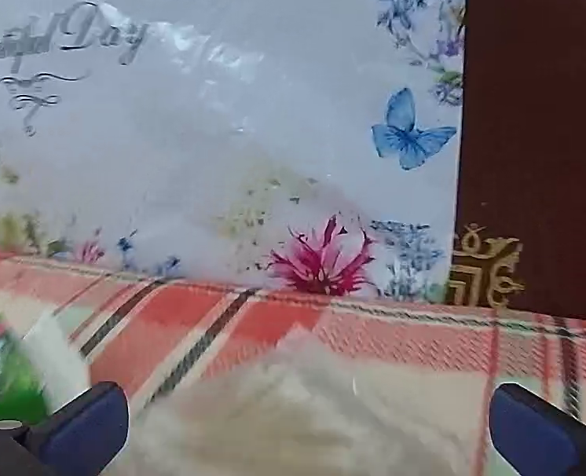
The depth of the surface at (329, 225) is 11.3 inches.
Of the surface at (378, 235) and the surface at (540, 148), the one with the larger depth is the surface at (378, 235).
From the camera's viewpoint, the closer of the surface at (144, 271) and the surface at (313, 420) is the surface at (313, 420).
